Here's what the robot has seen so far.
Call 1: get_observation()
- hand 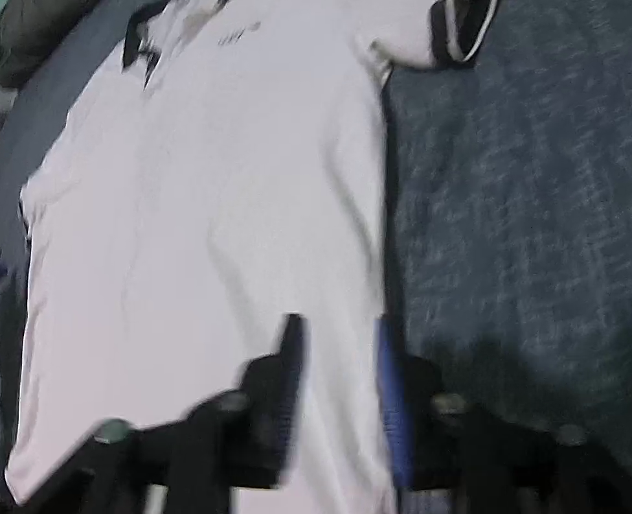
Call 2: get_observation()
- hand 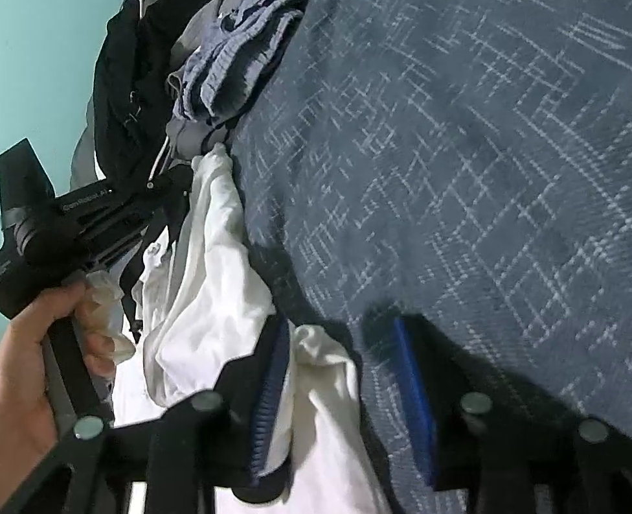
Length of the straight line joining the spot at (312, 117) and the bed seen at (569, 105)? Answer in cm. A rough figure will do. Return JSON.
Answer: {"answer_cm": 14}
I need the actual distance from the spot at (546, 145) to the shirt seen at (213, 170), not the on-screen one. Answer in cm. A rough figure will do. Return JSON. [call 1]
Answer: {"answer_cm": 24}
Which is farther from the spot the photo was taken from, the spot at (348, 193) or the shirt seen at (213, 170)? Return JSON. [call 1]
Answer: {"answer": "shirt seen at (213, 170)"}
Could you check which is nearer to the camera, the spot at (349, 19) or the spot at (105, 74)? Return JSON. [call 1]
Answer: {"answer": "spot at (349, 19)"}
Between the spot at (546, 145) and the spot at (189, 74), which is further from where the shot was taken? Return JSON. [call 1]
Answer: {"answer": "spot at (189, 74)"}
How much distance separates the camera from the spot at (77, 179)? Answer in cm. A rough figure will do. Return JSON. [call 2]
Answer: {"answer_cm": 91}
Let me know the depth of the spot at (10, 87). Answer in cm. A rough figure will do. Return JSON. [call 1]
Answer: {"answer_cm": 98}
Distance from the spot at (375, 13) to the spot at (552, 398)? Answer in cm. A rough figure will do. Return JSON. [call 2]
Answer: {"answer_cm": 18}
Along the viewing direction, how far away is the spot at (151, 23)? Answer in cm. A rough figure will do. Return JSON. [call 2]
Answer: {"answer_cm": 59}
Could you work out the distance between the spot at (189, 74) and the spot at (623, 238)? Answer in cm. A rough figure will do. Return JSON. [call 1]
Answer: {"answer_cm": 40}
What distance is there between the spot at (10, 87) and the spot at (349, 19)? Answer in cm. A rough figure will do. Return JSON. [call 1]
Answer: {"answer_cm": 136}
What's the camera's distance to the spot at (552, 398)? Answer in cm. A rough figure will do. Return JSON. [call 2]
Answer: {"answer_cm": 8}
